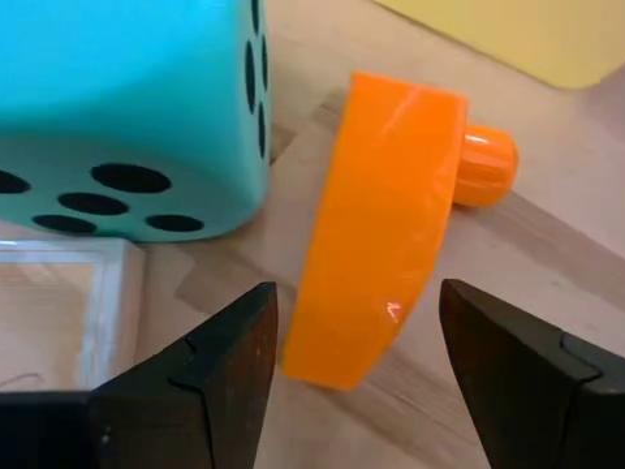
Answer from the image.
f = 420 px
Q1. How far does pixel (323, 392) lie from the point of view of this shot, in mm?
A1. About 139 mm

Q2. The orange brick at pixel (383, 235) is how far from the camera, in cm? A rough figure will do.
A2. About 11 cm

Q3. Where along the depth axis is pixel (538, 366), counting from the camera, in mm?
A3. About 70 mm

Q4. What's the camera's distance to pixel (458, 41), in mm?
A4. About 177 mm

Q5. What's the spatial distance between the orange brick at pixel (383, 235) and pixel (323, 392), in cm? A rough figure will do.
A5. About 6 cm

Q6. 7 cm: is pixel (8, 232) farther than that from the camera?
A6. Yes

